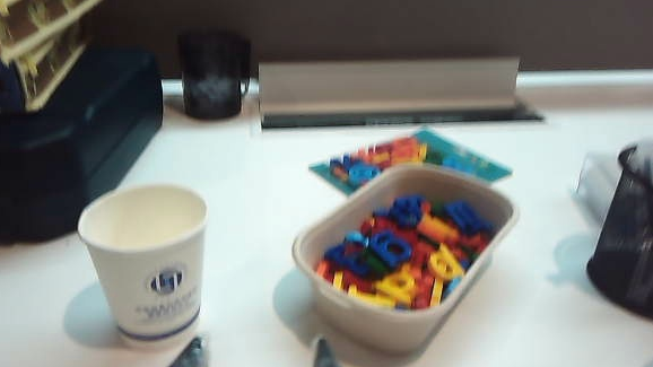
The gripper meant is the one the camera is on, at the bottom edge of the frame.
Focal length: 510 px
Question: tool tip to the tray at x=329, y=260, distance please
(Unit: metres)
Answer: 0.277

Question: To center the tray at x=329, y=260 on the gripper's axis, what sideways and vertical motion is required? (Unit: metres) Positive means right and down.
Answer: [0.022, 0.166]

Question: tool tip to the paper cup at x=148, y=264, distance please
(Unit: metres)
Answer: 0.211

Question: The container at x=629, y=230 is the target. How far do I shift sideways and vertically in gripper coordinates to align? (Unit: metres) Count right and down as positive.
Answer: [0.232, 0.143]

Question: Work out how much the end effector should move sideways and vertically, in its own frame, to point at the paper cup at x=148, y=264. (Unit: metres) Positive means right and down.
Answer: [-0.082, 0.115]

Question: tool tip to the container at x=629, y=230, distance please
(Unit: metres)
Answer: 0.354

